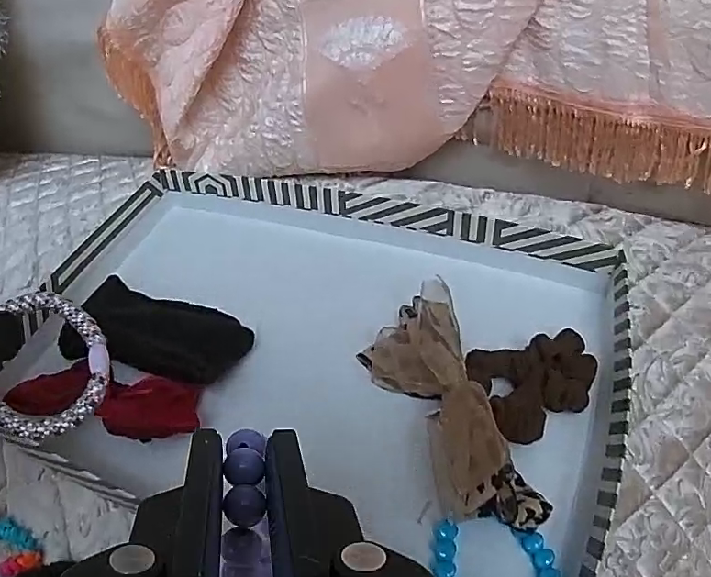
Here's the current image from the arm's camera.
the spot at <602, 322> distance from lens: 32 cm
the spot at <458, 415> depth value: 25 cm
depth at the spot at <235, 549>: 12 cm
the spot at <505, 416> camera distance: 26 cm
closer to viewer the spot at <33, 248> vs the spot at <587, 488>: The spot at <587, 488>
